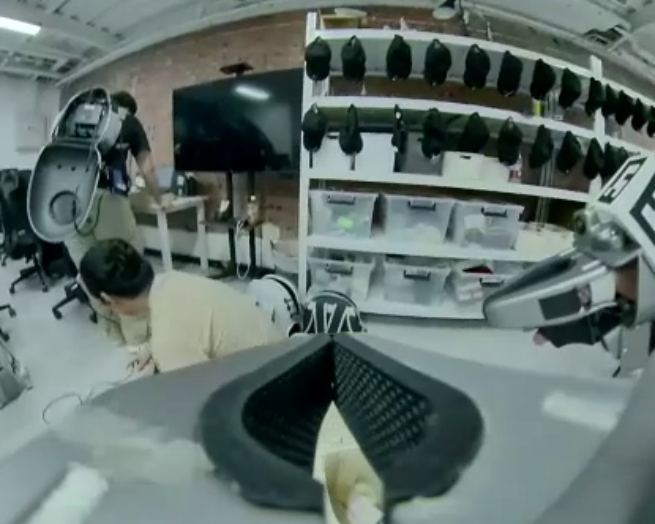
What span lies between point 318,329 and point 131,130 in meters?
1.559

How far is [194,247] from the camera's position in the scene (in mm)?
2337

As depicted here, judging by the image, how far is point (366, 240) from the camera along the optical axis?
4.807ft

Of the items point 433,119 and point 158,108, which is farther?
point 158,108

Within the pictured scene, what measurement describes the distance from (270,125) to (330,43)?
0.656 m

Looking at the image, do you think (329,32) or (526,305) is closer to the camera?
(526,305)

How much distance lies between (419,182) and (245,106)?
49.84 inches

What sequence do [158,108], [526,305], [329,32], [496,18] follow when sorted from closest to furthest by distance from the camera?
[526,305] → [329,32] → [496,18] → [158,108]

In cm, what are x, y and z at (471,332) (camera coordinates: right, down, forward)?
(100.4, 52.9, 157.2)

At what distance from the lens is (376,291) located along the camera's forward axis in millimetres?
1649

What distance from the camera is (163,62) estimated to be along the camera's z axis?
1.642 meters

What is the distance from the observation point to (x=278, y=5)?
1234 mm

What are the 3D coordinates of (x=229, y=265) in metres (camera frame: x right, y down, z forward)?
(-0.866, 0.055, 2.052)

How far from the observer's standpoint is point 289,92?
4.194ft

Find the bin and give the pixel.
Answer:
(352, 494)

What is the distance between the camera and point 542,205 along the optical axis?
5.032ft

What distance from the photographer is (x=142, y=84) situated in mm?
1758

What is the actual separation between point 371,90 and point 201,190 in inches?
70.75
